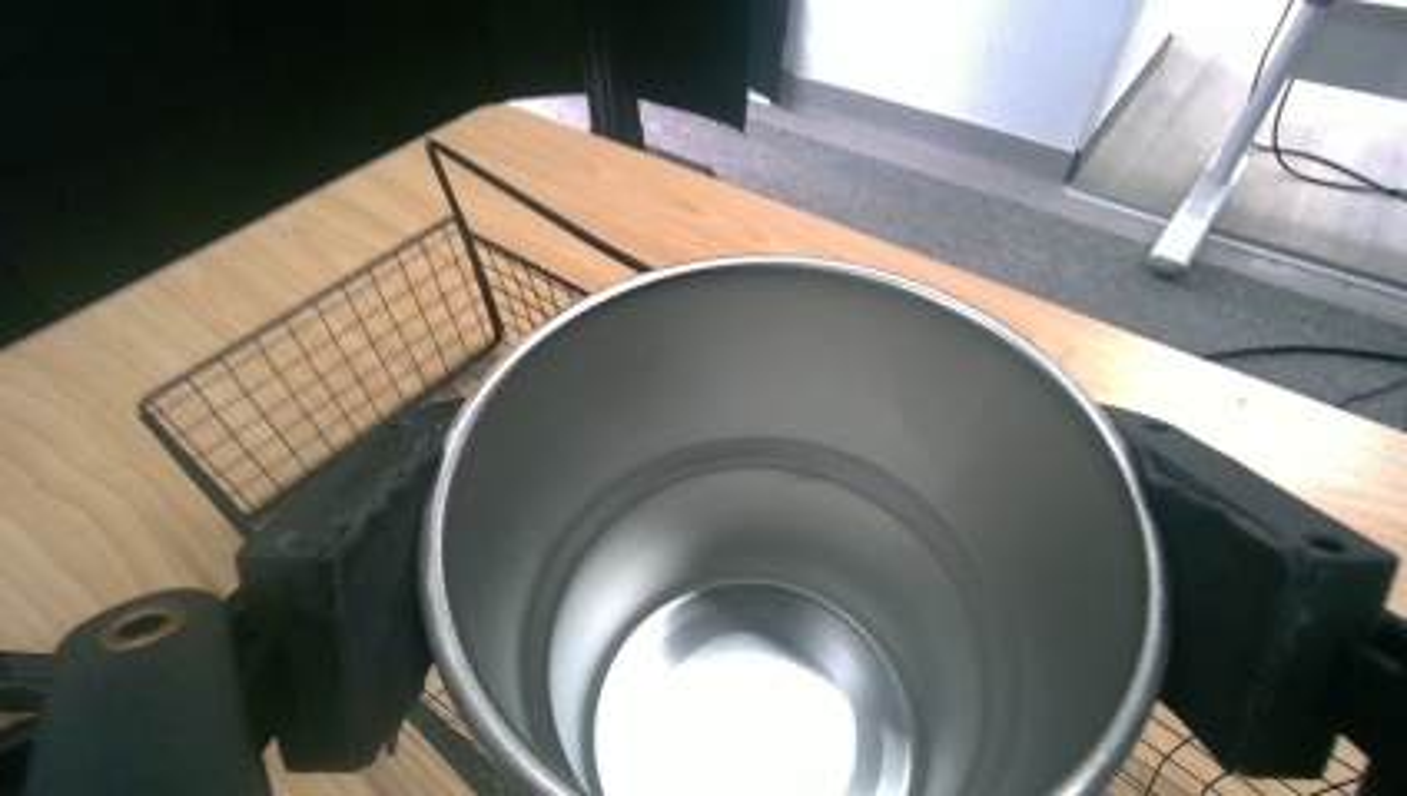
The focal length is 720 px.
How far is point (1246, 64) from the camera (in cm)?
203.5
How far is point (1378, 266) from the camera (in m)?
1.424
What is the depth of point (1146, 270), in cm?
147.4
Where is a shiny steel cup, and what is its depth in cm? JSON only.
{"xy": [794, 575], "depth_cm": 12.5}
